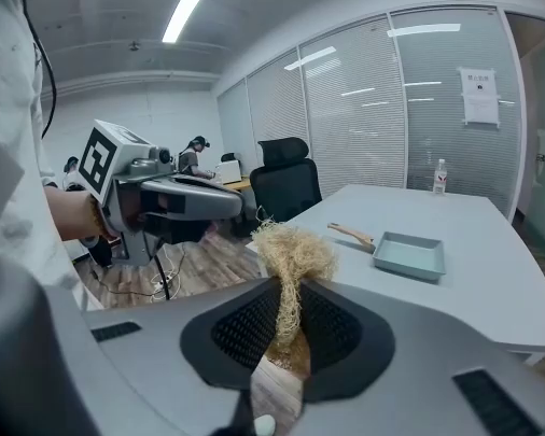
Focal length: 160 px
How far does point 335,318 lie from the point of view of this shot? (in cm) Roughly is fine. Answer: 7
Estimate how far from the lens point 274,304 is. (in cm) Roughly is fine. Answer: 10
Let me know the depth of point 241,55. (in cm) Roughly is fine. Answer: 182
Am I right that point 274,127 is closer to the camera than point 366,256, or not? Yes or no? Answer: no
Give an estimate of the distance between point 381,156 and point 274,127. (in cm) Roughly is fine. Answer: 137
